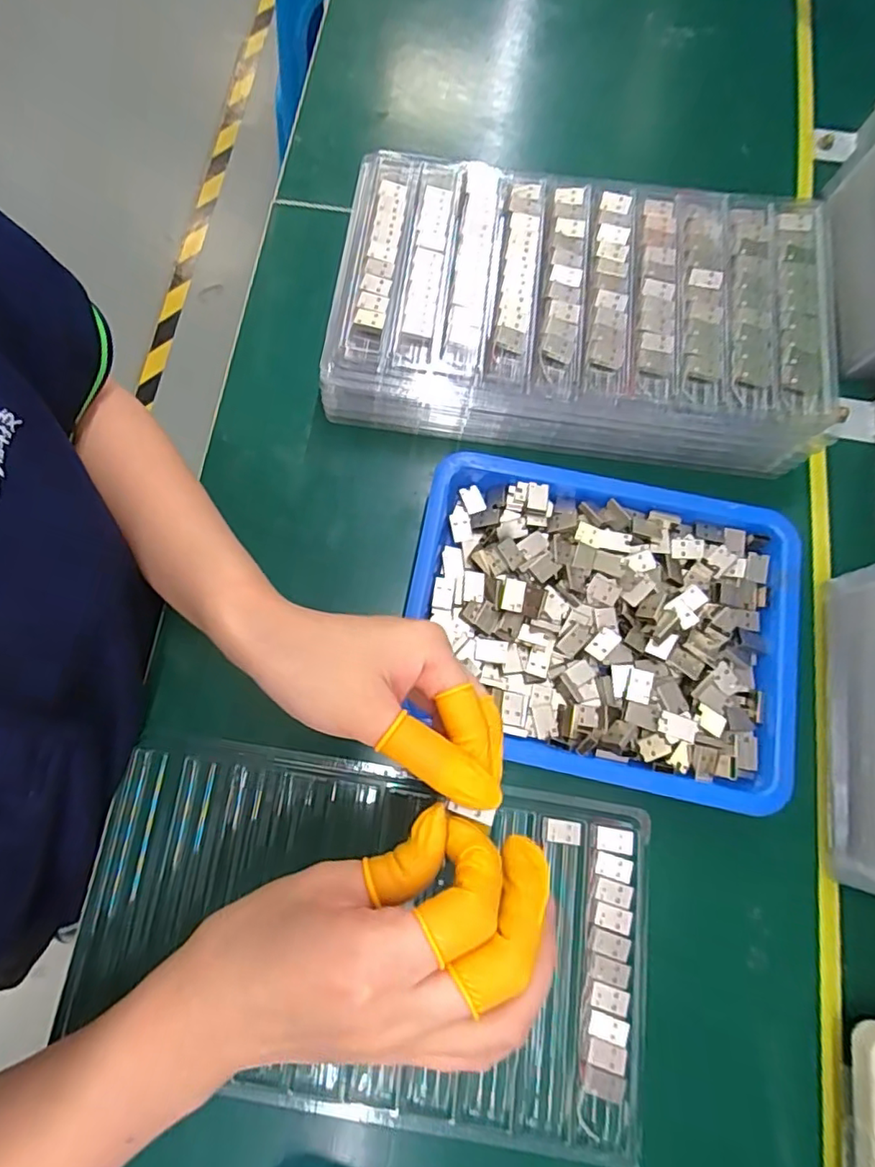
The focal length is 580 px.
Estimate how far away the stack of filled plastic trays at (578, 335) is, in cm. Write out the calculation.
Endpoints: (333, 293), (836, 352)
Actual size ≈ 32.5 cm
Size in the image = √((836 - 333)² + (352 - 293)²) = 506 px
Depth = focal length × actual size / size in the image = 580 × 32.5 / 506 = 37.3 cm
